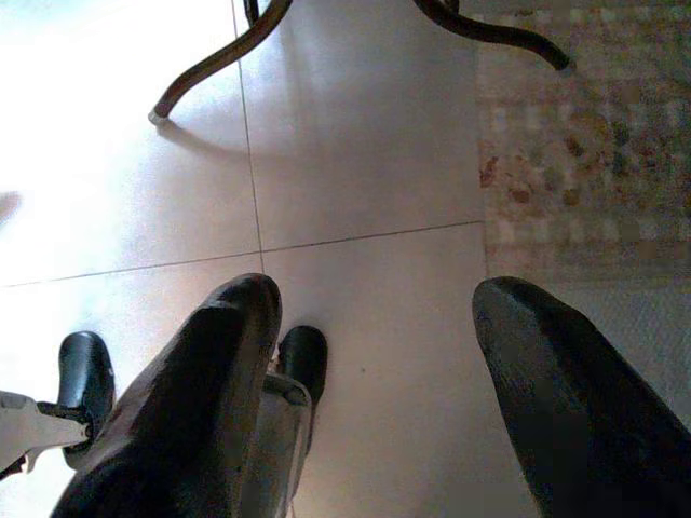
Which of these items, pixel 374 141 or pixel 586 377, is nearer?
pixel 586 377

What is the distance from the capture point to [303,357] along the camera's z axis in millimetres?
603

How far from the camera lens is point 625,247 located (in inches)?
25.60

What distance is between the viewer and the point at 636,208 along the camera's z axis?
655 mm

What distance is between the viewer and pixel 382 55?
656 millimetres

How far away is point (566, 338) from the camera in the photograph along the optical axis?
0.070m

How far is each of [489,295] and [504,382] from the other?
0.019 meters

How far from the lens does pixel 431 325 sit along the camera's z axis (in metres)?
0.638

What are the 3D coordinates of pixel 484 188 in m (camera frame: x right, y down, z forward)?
(0.206, -0.099, 0.655)

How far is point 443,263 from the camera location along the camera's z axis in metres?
0.645

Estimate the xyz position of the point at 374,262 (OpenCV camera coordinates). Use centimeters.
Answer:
(4.0, 1.2, 64.2)

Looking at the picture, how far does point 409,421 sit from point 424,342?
0.379ft

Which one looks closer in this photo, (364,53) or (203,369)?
(203,369)

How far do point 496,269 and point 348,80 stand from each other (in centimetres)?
35.9

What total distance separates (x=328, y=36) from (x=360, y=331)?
1.463 ft

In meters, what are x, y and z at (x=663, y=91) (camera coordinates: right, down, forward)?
(0.485, -0.251, 0.666)

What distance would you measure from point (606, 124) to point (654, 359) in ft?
1.180

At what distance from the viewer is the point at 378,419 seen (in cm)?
62.9

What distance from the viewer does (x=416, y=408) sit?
2.066 ft

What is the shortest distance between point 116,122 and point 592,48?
737 millimetres
